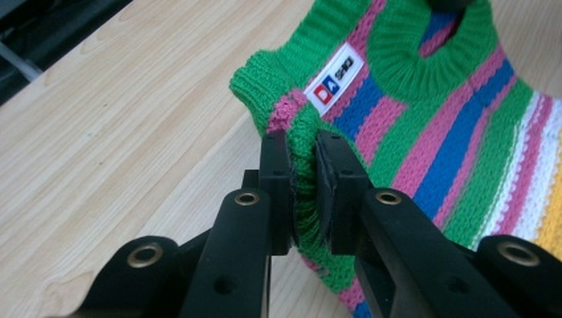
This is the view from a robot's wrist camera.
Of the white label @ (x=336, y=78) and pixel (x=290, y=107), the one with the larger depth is the white label @ (x=336, y=78).
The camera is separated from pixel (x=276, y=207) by 7.9 centimeters.
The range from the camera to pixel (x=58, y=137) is 22.0 centimeters.
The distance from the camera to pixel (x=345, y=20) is 12.9 centimeters.
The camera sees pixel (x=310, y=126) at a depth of 10.1 centimeters.
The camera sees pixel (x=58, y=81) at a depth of 25.0 centimeters.
